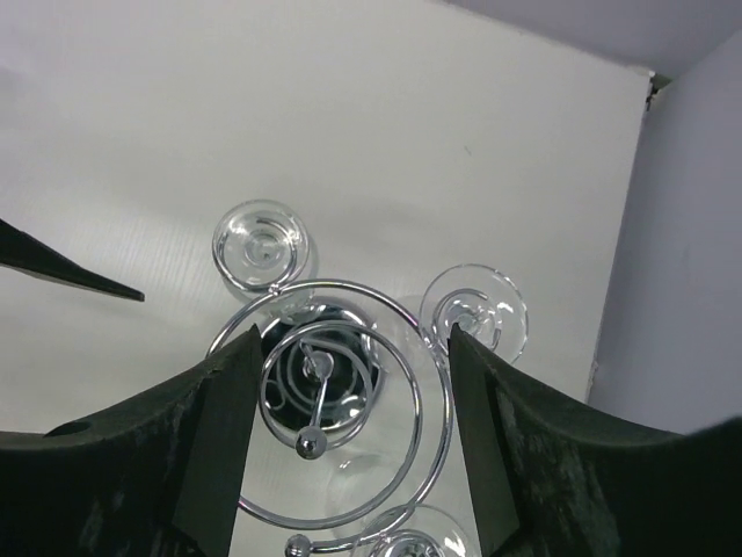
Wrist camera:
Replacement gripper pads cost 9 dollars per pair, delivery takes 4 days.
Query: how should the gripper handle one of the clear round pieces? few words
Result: Gently, with low grip force
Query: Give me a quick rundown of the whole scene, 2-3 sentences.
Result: A shiny metal wire spiral with ball ends stands on a pale surface, seen from above between two gripper jaws. Several see-through glass-like pieces sit around it, and a pointed object pokes in from the left. Plain upright surfaces border the right side.
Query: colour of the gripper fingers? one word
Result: Black
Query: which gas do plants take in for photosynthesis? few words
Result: Carbon dioxide
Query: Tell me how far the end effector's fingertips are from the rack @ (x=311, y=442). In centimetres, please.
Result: 6.6
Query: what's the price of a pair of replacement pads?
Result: A pair of replacement pads costs 9 dollars.
